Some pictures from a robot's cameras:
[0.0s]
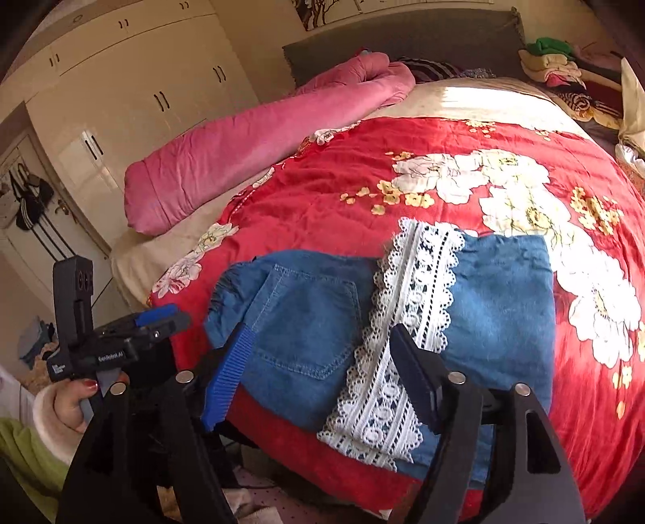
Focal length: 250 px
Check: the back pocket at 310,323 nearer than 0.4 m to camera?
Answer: yes
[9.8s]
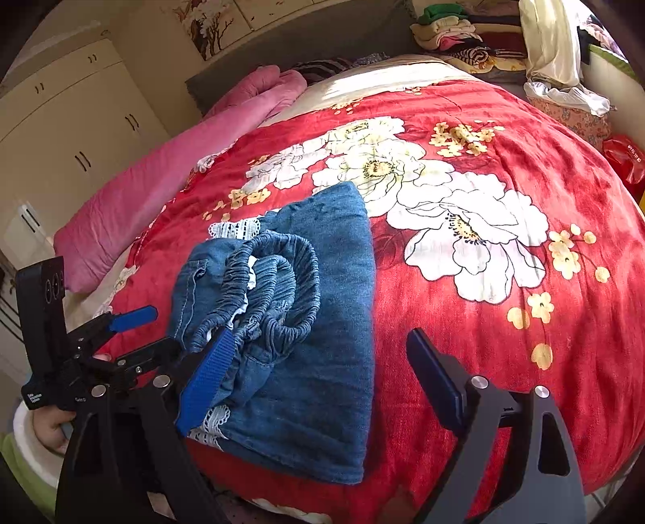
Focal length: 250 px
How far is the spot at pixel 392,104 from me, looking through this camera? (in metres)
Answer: about 0.433 m
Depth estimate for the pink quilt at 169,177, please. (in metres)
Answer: about 0.647 m
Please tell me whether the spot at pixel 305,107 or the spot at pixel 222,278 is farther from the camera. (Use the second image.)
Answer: the spot at pixel 305,107
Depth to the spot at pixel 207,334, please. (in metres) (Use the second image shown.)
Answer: about 0.149 m
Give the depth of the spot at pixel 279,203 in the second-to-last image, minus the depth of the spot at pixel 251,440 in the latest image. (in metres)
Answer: 0.322 m
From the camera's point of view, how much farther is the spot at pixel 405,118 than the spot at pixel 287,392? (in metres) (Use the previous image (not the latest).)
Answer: about 0.376 m
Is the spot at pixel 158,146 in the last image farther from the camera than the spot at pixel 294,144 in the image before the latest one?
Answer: yes
